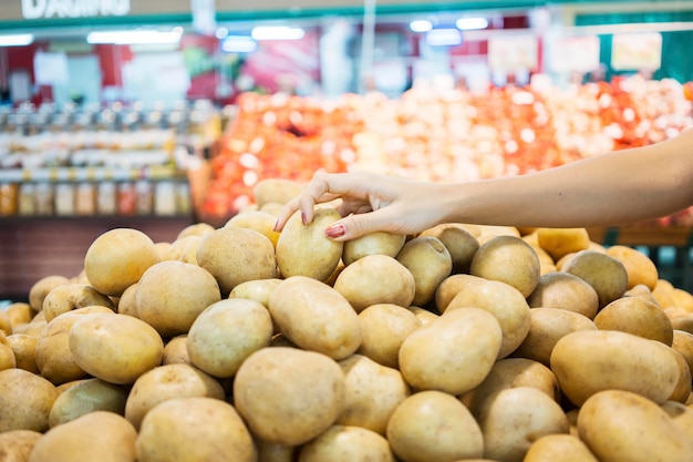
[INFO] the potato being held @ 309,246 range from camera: 94.0 cm
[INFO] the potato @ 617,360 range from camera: 82.1 cm
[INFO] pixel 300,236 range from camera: 94.7 cm
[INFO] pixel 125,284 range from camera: 98.9 cm
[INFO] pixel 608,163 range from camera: 98.8 cm
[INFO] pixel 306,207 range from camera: 94.8 cm
